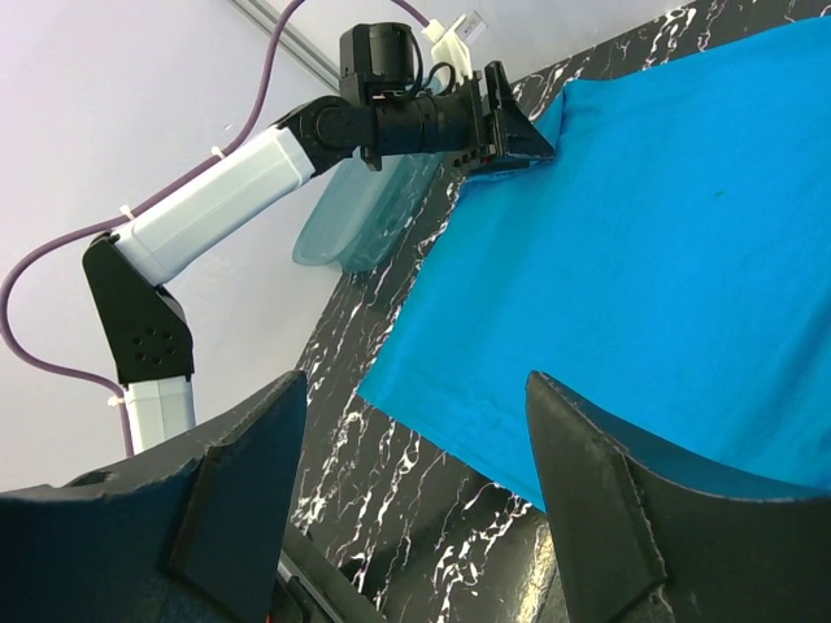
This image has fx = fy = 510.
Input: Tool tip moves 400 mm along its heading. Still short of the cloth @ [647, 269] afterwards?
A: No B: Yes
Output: A
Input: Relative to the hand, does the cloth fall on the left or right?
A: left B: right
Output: B
